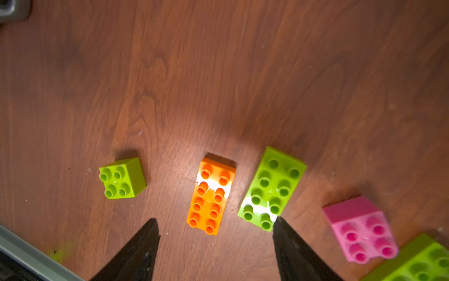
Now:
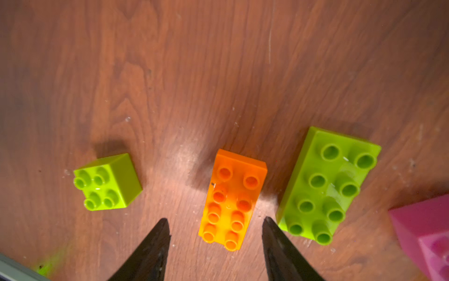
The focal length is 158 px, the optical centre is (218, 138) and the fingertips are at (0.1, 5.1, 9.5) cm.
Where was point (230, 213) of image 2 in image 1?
[209, 205]
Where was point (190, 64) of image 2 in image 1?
[186, 99]
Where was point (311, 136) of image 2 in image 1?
[264, 152]
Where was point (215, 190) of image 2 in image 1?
[199, 186]
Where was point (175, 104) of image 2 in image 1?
[174, 124]
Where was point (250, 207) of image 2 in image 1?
[223, 200]
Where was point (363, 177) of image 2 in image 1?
[295, 183]
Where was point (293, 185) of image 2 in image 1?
[250, 185]
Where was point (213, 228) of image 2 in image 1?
[196, 216]
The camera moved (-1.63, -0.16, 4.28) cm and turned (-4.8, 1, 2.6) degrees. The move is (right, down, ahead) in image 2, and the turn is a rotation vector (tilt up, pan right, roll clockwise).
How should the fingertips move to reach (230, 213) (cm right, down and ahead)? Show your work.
Match in image 1: (209, 205)
Lens distortion: small
Without the rotation = (209, 205) rotated by (4.8, -1, -2.6) degrees = (209, 190)
Disparity in y = 190 - 213 = -23 px
Pixels from centre = 190 - 138 = 52 px
Depth = (focal length · move down - pixels from centre · move ahead) / disparity = (158 · (-0.16) - 52 · 4.28) / (-23) = (-25.28 - 222.56) / (-23) = -247.84 / (-23) = 10.8 cm
Right of the camera ≈ 0.8 cm
Down from the camera ≈ 4.8 cm
From the fingertips = (right, down, depth) - fingertips = (0.8, 4.8, 10.8) - (0.1, 5.1, 9.5) = (0.7, -0.3, 1.3) cm
Between the fingers? maybe
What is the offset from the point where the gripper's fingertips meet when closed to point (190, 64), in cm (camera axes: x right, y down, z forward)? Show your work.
Match in image 1: (186, 99)
Lens distortion: small
Without the rotation = (186, 99) rotated by (4.8, -1, -2.6) degrees = (180, 86)
Disparity in y = 86 - 64 = 22 px
Pixels from centre = 86 - 138 = -52 px
Depth = (focal length · move down - pixels from centre · move ahead) / disparity = (158 · (-0.16) - (-52) · 4.28) / 22 = (-25.28 - (-222.56)) / 22 = 197.28 / 22 = 9.0 cm
Right of the camera ≈ -1.6 cm
Down from the camera ≈ -3.9 cm
From the fingertips = (right, down, depth) - fingertips = (-1.6, -3.9, 9.0) - (0.1, 5.1, 9.5) = (-1.7, -9.0, -0.5) cm
Between the fingers? no
